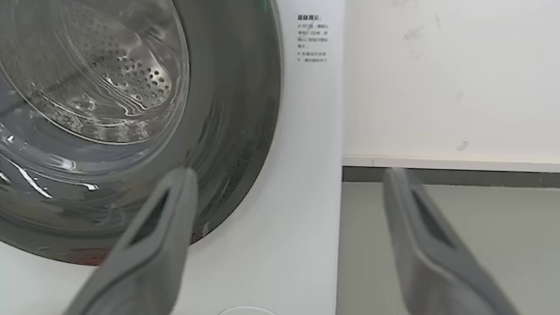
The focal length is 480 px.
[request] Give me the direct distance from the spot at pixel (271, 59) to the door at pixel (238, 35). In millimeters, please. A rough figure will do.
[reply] About 37 mm, straight-line.
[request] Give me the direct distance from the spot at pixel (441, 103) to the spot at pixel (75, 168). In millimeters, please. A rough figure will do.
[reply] About 820 mm, straight-line.
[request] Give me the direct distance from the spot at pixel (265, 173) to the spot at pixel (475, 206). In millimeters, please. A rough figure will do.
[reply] About 732 mm, straight-line.
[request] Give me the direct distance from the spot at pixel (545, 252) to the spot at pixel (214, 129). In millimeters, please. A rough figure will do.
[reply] About 778 mm, straight-line.
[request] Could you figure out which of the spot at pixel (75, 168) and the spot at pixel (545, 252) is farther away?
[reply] The spot at pixel (545, 252) is the more distant one.
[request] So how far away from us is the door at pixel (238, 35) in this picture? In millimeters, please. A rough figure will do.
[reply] Close to 429 mm.
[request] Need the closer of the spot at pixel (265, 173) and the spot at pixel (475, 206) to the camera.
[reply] The spot at pixel (265, 173), I think.
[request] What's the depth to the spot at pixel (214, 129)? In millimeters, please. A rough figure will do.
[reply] Approximately 481 mm.
